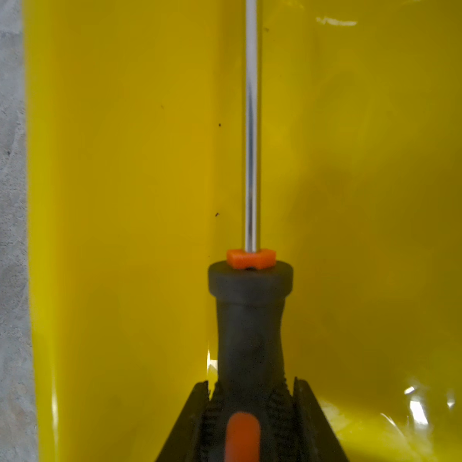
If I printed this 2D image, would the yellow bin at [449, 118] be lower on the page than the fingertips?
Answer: no
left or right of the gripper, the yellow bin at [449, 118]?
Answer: right
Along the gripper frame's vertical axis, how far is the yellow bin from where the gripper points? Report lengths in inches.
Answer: 3.3 in up
